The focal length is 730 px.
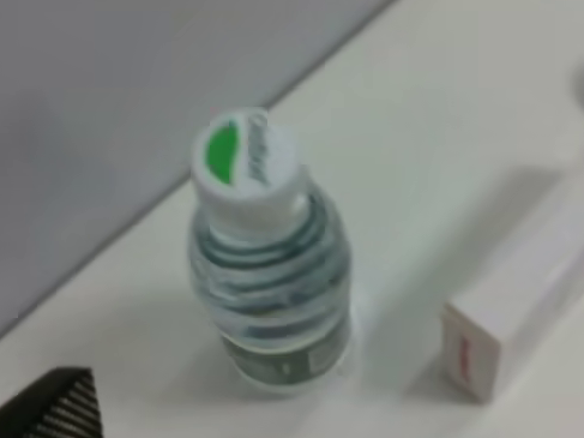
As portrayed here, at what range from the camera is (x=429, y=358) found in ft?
1.298

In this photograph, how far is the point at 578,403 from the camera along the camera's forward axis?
0.376 meters

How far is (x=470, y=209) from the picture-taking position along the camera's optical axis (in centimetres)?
44.5

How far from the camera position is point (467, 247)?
43.2 centimetres

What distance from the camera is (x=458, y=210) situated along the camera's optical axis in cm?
44.5

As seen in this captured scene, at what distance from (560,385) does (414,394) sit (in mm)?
78

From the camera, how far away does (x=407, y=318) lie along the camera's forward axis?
40.9 cm

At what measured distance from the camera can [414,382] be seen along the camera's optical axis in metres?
0.389

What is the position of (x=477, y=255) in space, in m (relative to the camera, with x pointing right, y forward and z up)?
(0.111, 0.429, -0.021)

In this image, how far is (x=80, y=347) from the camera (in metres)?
0.416

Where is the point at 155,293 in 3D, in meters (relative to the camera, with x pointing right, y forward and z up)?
(-0.079, 0.430, -0.043)

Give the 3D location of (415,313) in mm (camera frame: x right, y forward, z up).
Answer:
(70, 410, -54)

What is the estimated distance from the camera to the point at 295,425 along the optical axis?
383 millimetres
